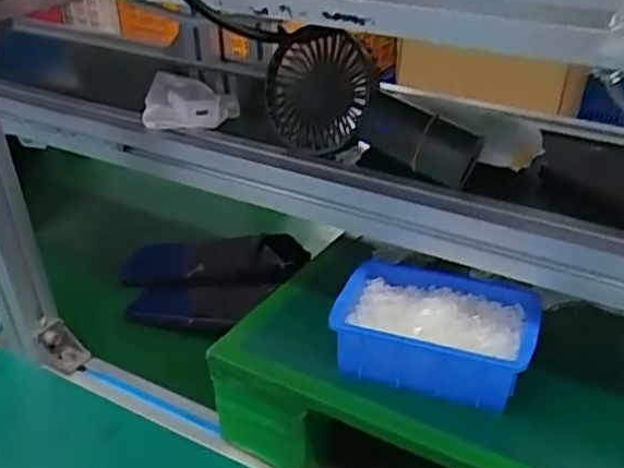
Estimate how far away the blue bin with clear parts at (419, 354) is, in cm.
51.4
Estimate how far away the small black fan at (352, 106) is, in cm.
55.7
